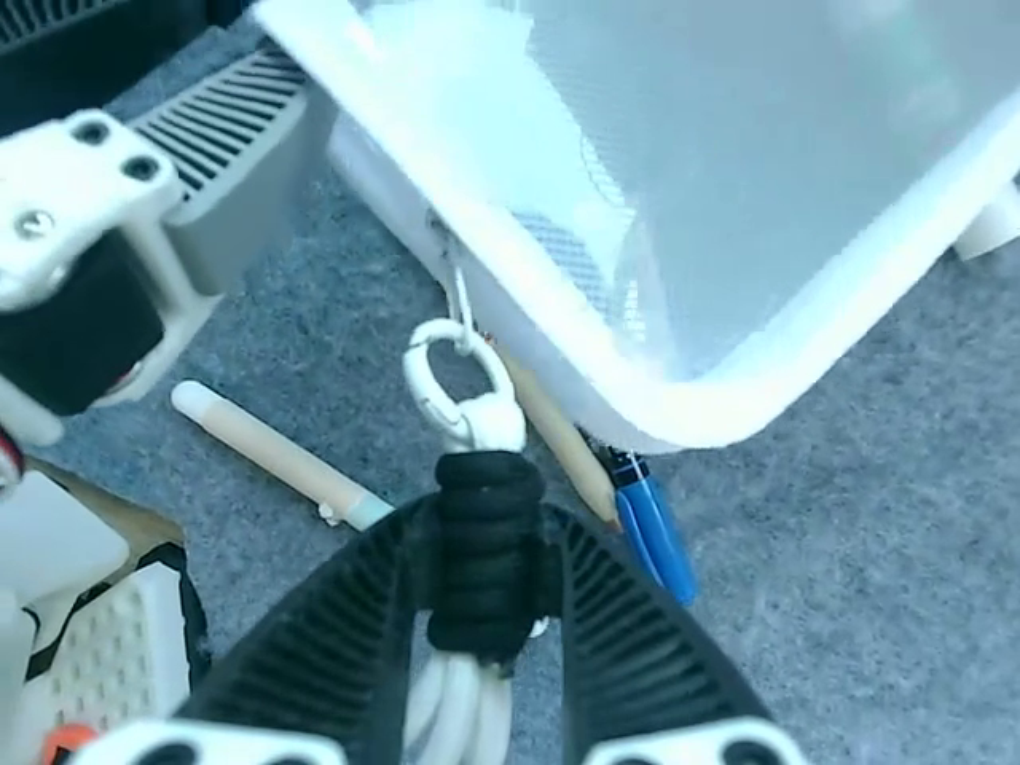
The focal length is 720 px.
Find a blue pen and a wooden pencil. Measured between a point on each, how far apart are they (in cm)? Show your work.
Blue pen: pixel (654, 534), depth ≈ 21.6 cm
Wooden pencil: pixel (558, 439), depth ≈ 22.1 cm
Offset across the image ≈ 4.0 cm
Depth offset = 22.1 - 21.6 = 0.5 cm
Total distance = √(offset across the image² + depth offset²) = √(4.0² + 0.5²) = 4.0 cm
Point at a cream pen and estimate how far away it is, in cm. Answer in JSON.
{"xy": [273, 455], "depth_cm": 23.1}
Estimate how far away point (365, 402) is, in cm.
23.6
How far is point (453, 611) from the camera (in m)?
0.115
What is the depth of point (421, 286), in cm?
23.2
